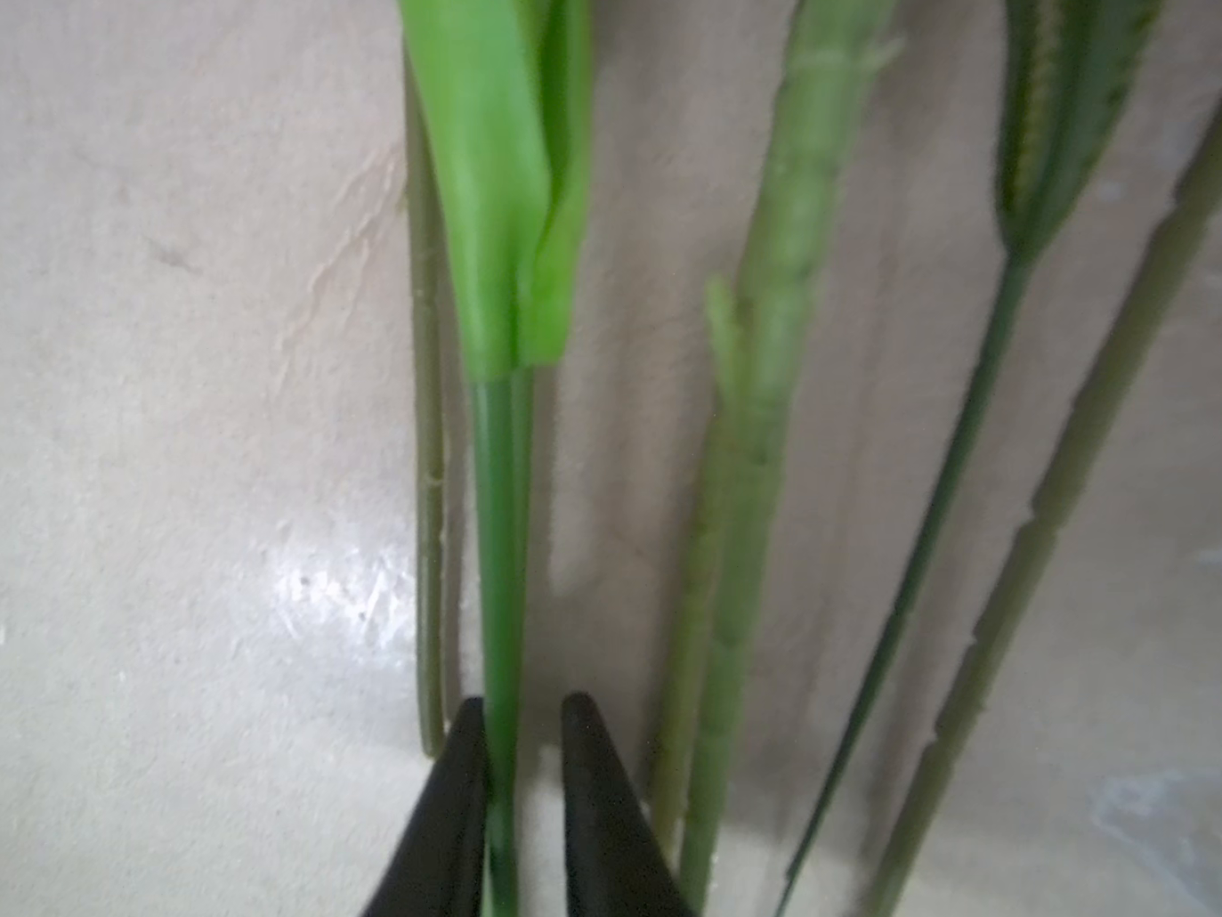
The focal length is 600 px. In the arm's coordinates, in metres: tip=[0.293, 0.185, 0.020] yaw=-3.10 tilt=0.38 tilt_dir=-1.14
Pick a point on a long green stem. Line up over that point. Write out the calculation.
Long green stem: pixel (1156, 286)
Going straight down, the gripper lands at: (538, 704)
Offset right in the image ≈ 0.084 m
Offset up in the image ≈ 0.067 m
Image right, in the arm's axes = (cos(yaw), sin(yaw)) = (cos(-3.10), sin(-3.10)) = (-0.999, -0.042)
Image up, in the arm's axes = (-sin(yaw), cos(yaw)) = (0.042, -0.999)
Move = offset right * image right + offset up * image up = 0.084 * (-0.999, -0.042) + 0.067 * (0.042, -0.999) = (-0.081, -0.070) m
New position = tip + move = (0.293, 0.185) + (-0.081, -0.070) = (0.212, 0.115) m
Distance to move = sqrt((-0.081)^2 + (-0.070)^2) = 0.107 m
Already lined up (within 0.02 m)? 0.107 >= 0.02, so no
